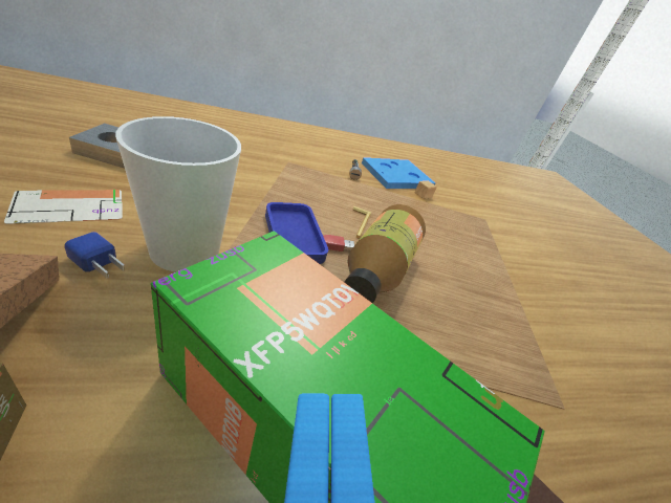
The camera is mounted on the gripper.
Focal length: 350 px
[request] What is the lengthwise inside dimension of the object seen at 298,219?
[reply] 8.7 centimeters
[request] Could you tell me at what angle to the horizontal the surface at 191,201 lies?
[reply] 83 degrees
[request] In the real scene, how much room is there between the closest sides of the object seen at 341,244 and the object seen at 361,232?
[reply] 1.8 centimeters
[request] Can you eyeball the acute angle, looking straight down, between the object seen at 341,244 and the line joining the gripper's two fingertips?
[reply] 3 degrees
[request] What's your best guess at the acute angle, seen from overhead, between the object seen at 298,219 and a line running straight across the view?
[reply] 73 degrees
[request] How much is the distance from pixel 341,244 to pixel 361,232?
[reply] 4.7 centimeters
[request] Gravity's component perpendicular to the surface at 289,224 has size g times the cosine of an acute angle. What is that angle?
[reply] 0 degrees
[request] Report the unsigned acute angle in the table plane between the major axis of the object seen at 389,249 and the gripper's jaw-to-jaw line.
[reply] 64 degrees
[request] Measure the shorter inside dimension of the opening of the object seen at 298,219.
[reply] 4.6 centimeters
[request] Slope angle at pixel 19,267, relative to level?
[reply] 22 degrees
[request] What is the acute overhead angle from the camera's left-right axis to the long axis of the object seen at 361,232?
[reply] 73 degrees
